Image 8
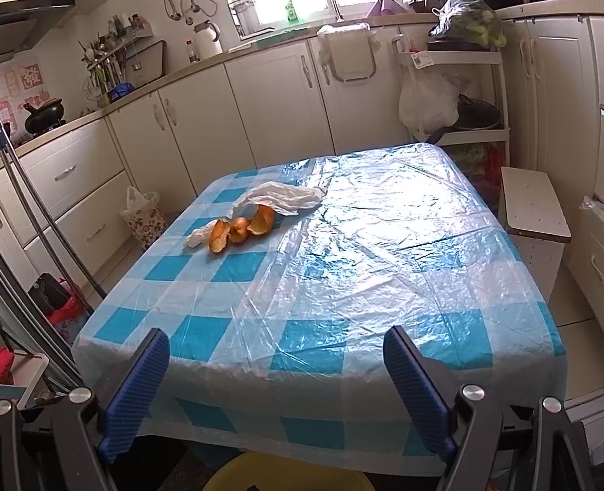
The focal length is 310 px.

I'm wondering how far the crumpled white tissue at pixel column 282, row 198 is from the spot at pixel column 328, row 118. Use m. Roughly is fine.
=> 0.90
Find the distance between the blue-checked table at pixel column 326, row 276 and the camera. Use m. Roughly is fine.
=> 0.31
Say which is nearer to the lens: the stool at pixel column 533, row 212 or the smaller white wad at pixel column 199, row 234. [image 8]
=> smaller white wad
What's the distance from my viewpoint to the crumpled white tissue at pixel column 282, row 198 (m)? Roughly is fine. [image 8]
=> 0.45
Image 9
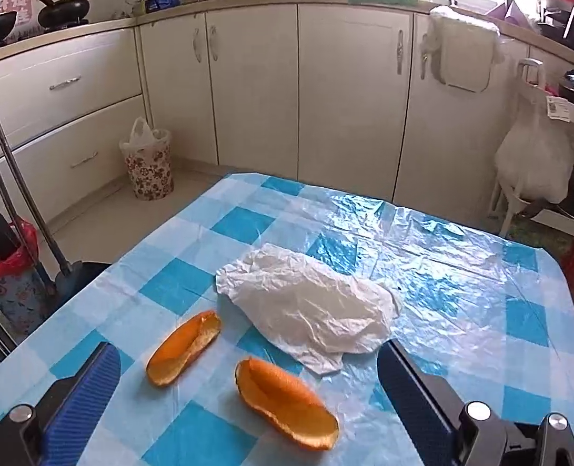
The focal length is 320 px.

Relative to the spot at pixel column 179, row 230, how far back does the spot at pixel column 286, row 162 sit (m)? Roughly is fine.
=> 0.89
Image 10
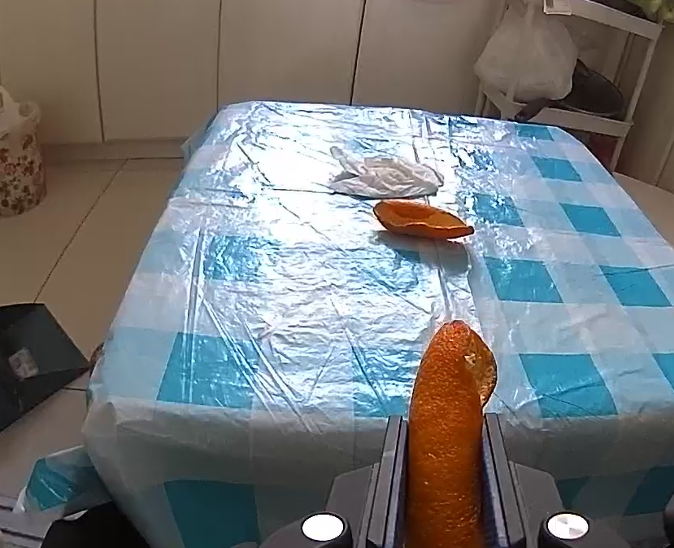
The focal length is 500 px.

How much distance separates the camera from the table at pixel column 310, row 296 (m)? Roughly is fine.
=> 0.35
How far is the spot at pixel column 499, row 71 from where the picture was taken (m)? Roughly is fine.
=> 1.07
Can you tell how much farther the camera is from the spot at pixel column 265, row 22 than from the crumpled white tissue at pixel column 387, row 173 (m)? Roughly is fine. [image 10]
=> 0.70
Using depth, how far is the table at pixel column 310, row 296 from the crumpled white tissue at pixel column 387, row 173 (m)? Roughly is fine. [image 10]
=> 0.20
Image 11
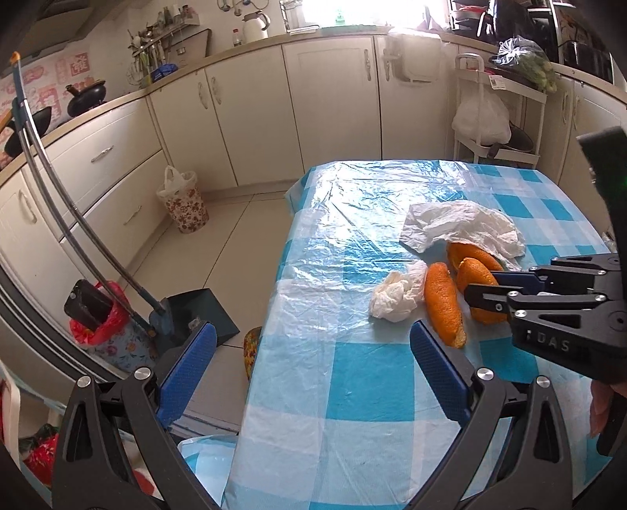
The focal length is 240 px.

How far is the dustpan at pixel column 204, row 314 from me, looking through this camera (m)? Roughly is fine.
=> 0.72
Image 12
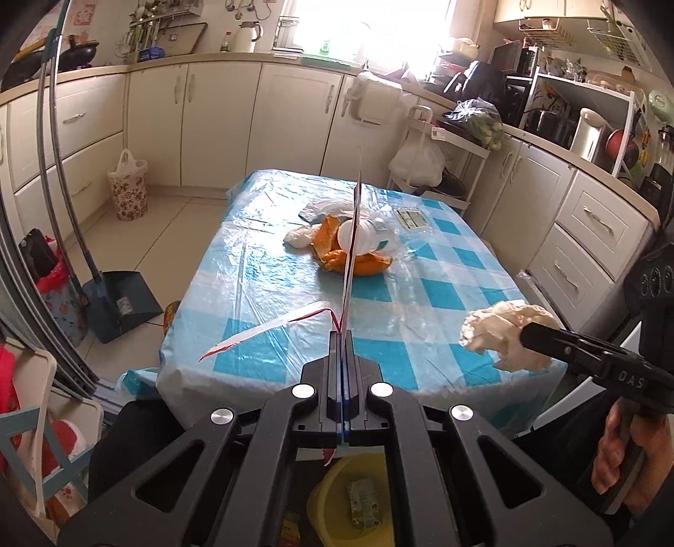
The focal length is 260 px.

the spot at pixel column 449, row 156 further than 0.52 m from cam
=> Yes
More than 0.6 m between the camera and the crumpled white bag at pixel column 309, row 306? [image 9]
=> No
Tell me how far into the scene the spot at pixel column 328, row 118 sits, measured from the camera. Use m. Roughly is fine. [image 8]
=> 1.21
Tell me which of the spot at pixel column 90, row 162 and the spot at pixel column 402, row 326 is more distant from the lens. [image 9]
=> spot at pixel column 90, row 162
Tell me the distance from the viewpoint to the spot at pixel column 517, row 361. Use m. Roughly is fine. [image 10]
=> 0.31
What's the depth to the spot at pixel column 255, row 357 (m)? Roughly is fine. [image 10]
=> 0.30
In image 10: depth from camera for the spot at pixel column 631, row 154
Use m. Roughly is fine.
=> 1.16
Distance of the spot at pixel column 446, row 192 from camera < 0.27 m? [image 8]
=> No
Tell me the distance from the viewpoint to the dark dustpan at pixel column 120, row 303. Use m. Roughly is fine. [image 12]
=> 0.62
